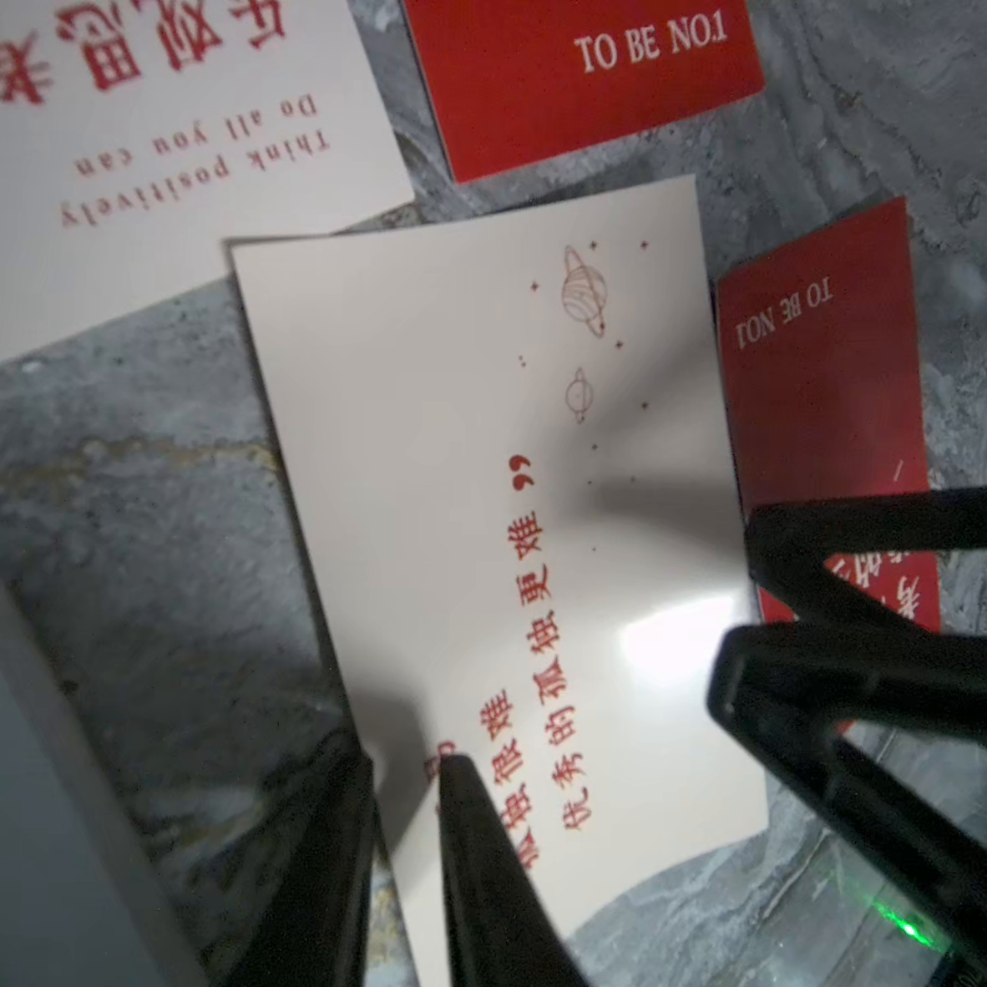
- the cream card at (492,360) lateral position vs fingertips: 1.5 centimeters to the right
- wrist-cam gripper alignment to the red card at (548,78): 2.6 centimeters to the right, 10.3 centimeters up
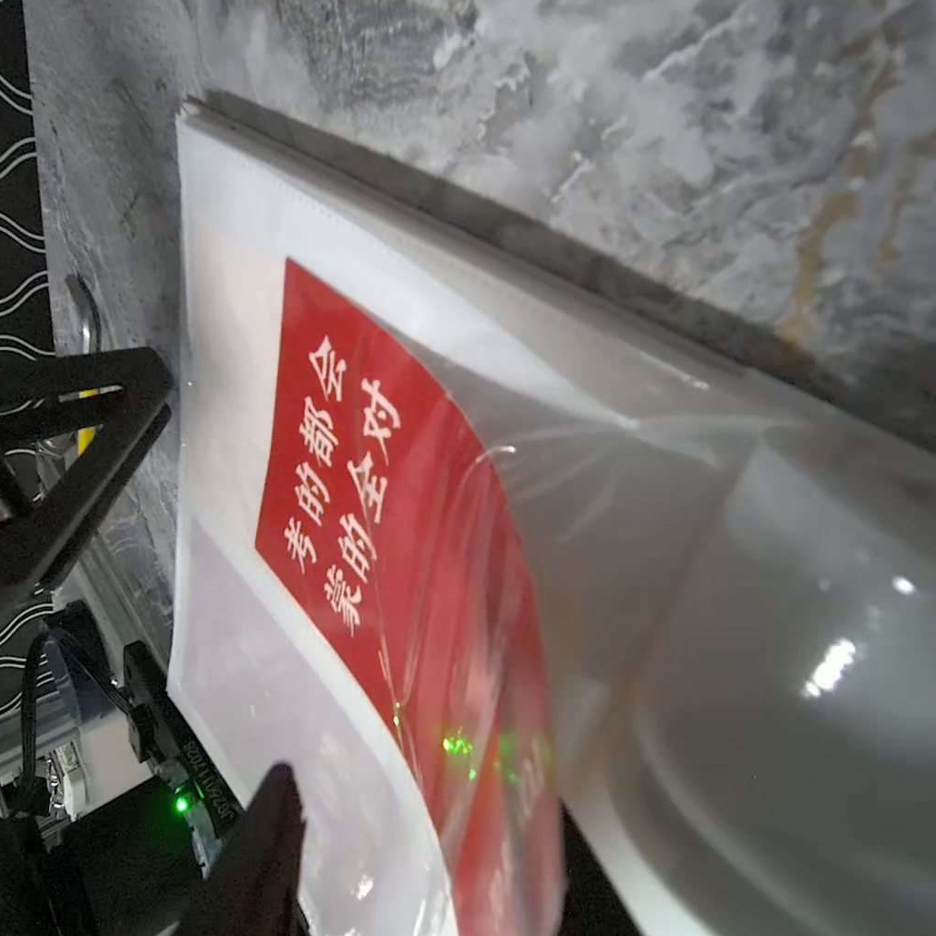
- the red card at (387,536) lateral position vs fingertips: 0.5 centimeters to the left
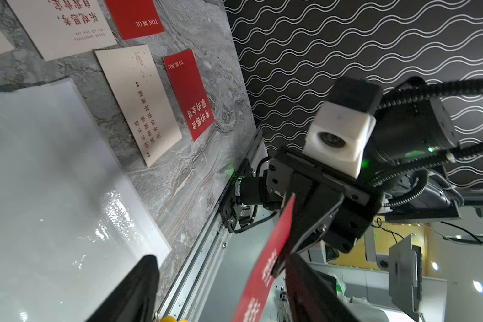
- the cream card at (129,66) lateral position vs fingertips: 12.5 centimeters to the left
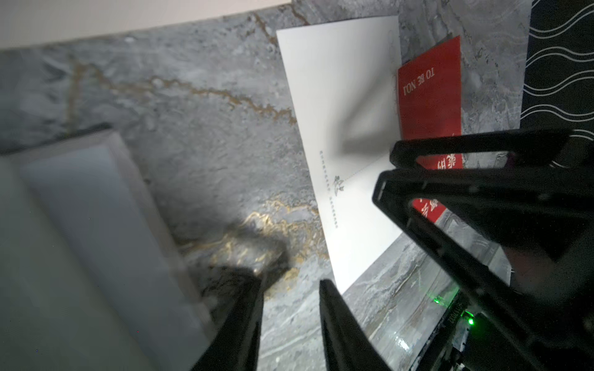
- the red card at (430,83) lateral position vs fingertips: 10.8 centimeters to the right
